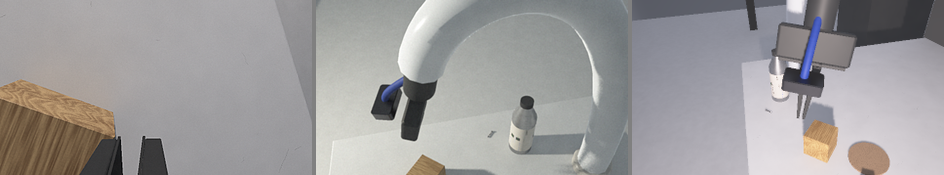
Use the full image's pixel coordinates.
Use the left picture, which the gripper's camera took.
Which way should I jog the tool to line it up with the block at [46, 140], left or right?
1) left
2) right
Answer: 1)
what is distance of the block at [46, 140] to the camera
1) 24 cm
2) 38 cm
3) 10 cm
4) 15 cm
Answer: 4)
